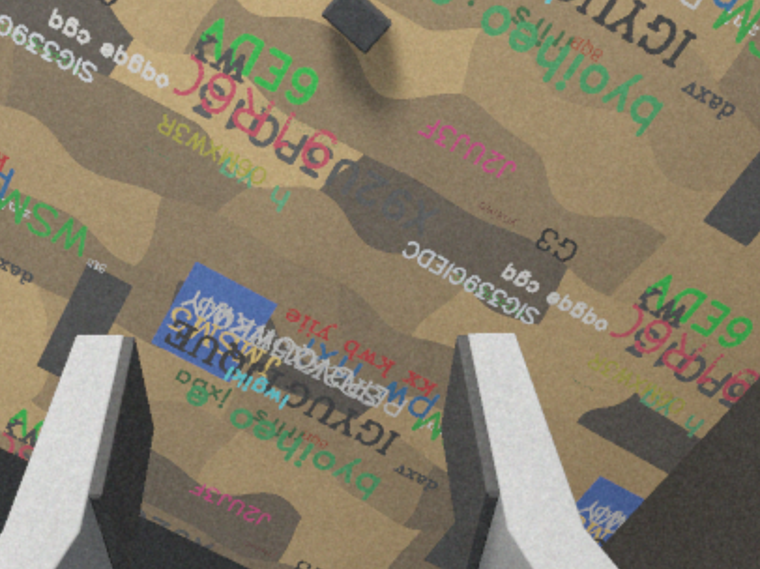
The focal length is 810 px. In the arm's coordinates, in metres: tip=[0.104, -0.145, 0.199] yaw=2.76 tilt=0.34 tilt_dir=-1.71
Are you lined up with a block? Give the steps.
Block: pixel (356, 17)
Going straight down, the gripper lands at: (355, 37)
Gap right in the picture ≈ -0.001 m
Gap up in the picture ≈ 0.009 m
Picture right, in the arm's axes = (cos(yaw), sin(yaw)) = (cos(2.76), sin(2.76)) = (-0.928, 0.372)
Picture up, in the arm's axes = (-sin(yaw), cos(yaw)) = (-0.372, -0.928)
Move = gap right * picture right + gap up * picture up = -0.001 * (-0.928, 0.372) + 0.009 * (-0.372, -0.928) = (-0.002, -0.009) m
Goal = tip + move = (0.104, -0.145) + (-0.002, -0.009) = (0.102, -0.154) m
Distance to move = sqrt((-0.002)^2 + (-0.009)^2) = 0.009 m
Lined up (within 0.02 m)? 0.009 < 0.02, so yes
